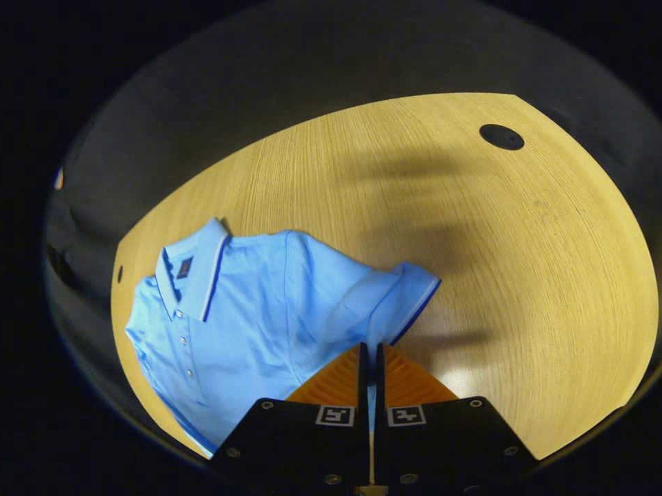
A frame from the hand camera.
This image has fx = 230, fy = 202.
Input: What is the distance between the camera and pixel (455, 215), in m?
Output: 0.147 m
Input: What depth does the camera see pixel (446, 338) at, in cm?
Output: 11.8 cm
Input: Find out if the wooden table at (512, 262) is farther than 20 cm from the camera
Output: no
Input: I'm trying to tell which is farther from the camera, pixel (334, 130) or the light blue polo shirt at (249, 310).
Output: pixel (334, 130)
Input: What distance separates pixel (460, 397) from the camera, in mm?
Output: 97 mm
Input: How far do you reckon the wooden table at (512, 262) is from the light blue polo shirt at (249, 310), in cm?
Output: 21.4 cm
